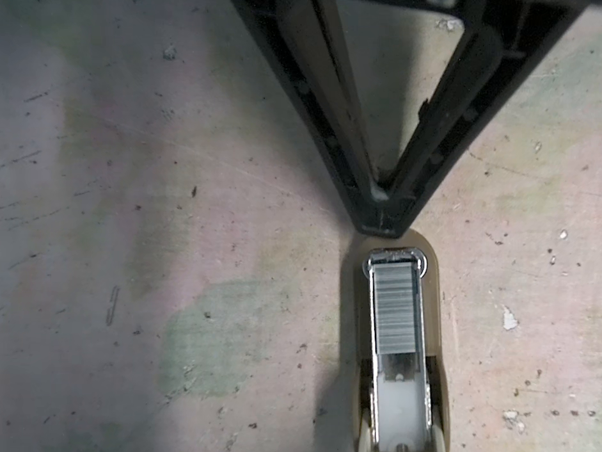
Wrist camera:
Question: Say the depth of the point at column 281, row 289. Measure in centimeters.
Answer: 14.7 cm

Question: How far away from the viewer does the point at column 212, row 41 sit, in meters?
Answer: 0.164 m

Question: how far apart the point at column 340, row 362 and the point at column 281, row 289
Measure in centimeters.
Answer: 3.0 cm

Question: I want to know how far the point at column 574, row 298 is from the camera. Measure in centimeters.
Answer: 12.4 cm

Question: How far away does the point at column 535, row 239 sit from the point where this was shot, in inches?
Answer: 5.1 in

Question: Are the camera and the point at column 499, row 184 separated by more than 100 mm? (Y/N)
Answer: Y

